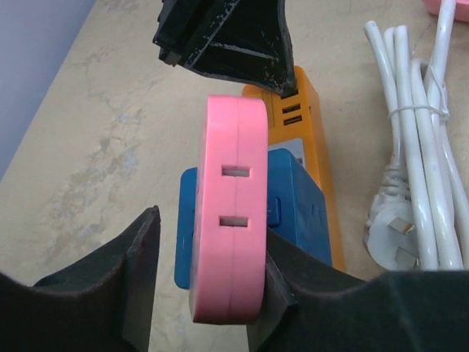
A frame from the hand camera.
The camera is separated from the pink plug near (233, 206) by 9.2 cm.
The lateral move that lines the hand up with the pink plug near (233, 206) is 1.0 cm to the right.
The lateral move that lines the hand up with the blue adapter cube near (295, 206) is 4.0 cm to the right.
